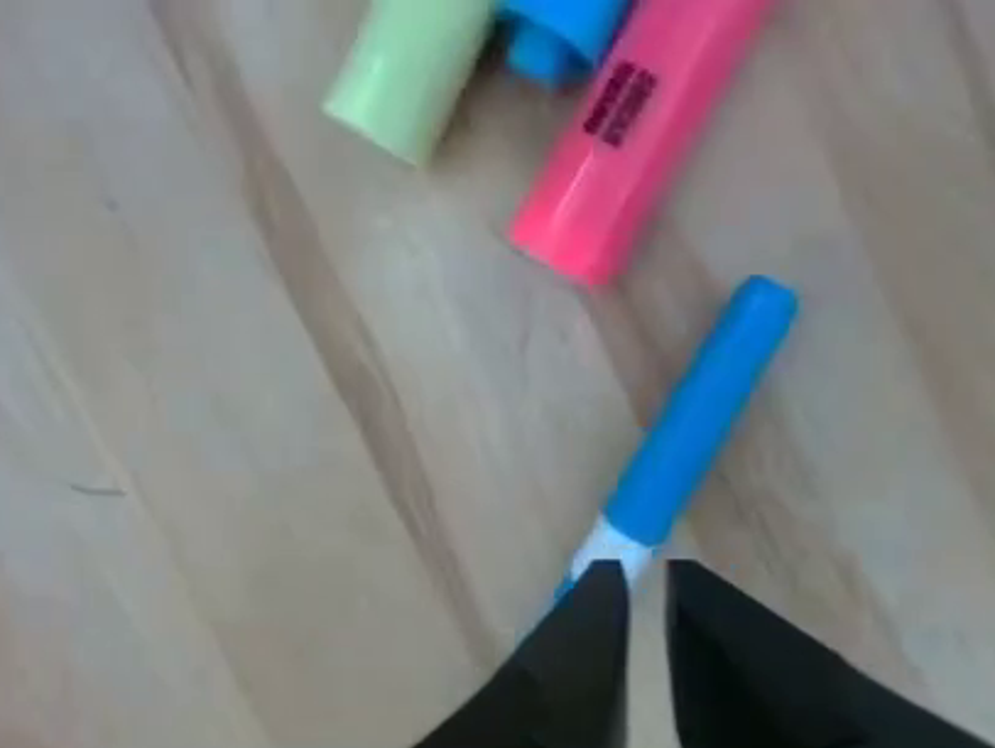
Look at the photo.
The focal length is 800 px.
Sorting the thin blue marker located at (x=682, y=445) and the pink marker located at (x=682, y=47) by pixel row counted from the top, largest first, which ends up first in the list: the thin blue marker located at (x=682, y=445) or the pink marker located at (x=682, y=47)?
the thin blue marker

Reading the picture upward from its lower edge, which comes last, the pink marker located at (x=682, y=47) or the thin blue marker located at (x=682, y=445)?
the pink marker

